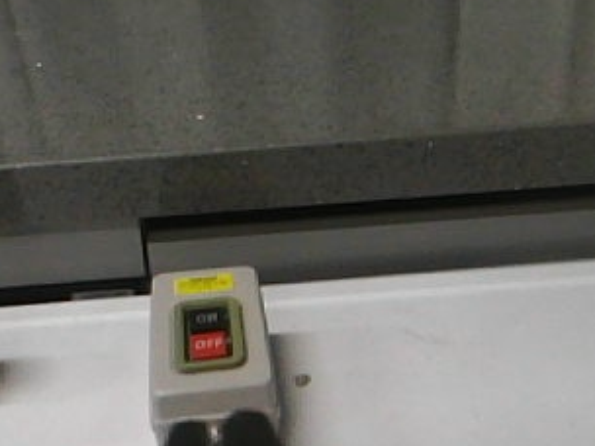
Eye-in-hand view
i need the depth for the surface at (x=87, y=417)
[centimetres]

48.5 centimetres

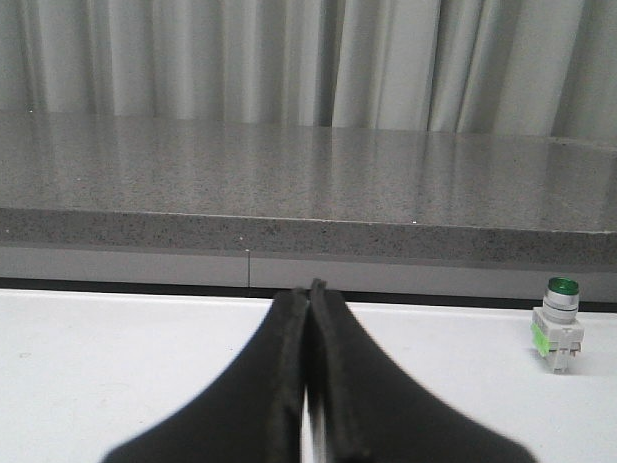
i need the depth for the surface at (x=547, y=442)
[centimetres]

36.9 centimetres

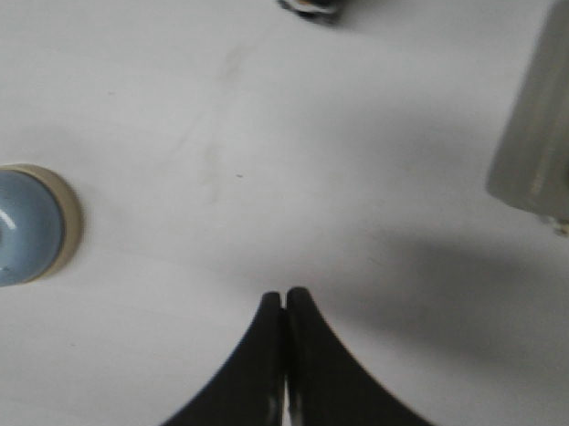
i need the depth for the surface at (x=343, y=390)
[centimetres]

7.1 centimetres

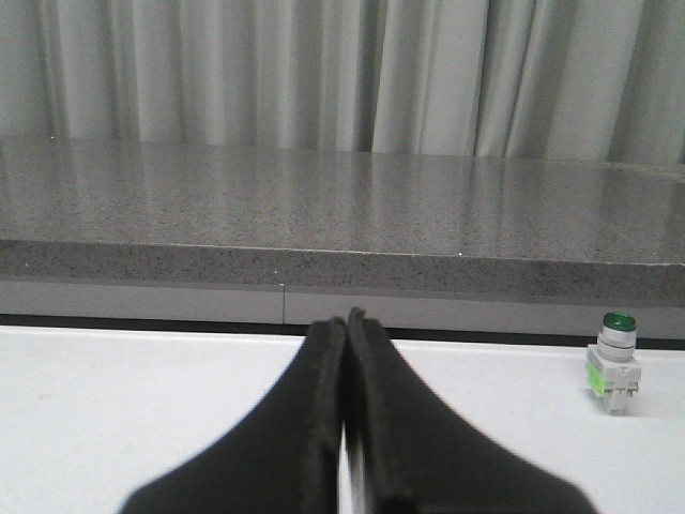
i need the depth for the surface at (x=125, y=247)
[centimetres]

51.6 centimetres

